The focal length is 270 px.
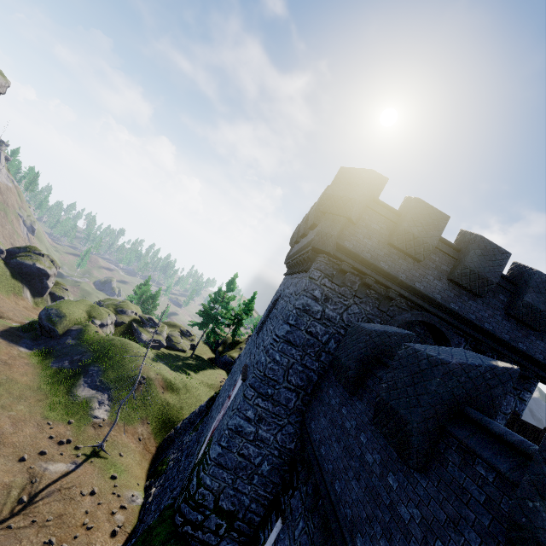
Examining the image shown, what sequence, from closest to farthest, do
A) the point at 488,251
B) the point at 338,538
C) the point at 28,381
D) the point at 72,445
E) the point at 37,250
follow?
1. the point at 338,538
2. the point at 488,251
3. the point at 72,445
4. the point at 28,381
5. the point at 37,250

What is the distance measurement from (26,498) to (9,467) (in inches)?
74.8

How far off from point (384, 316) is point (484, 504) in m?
7.09

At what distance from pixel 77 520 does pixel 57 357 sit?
47.0 ft

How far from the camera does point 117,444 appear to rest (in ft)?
53.3

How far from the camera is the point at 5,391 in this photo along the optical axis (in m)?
16.4

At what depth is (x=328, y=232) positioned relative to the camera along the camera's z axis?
9.77 m

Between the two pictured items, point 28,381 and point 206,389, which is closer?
point 28,381

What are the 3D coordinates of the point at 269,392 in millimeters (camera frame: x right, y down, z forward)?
(-139, 4298, 9859)

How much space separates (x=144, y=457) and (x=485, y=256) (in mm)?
21424

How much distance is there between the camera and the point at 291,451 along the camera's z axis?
9844mm

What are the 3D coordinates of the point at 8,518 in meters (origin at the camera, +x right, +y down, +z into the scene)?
(-9.92, 9.19, 10.23)

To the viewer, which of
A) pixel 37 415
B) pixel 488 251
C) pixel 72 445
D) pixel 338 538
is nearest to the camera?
pixel 338 538

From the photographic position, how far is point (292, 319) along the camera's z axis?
1007 cm

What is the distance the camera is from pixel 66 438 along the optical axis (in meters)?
15.0

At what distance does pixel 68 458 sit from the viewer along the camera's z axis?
547 inches

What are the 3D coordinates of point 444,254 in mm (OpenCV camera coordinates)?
(6262, -668, 9945)

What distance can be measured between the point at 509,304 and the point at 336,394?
24.2 ft

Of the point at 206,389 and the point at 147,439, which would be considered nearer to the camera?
the point at 147,439

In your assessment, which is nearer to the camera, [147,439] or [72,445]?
[72,445]

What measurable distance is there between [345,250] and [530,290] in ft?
21.7

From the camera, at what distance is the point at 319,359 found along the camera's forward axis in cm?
1002

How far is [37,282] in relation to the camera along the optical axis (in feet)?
122
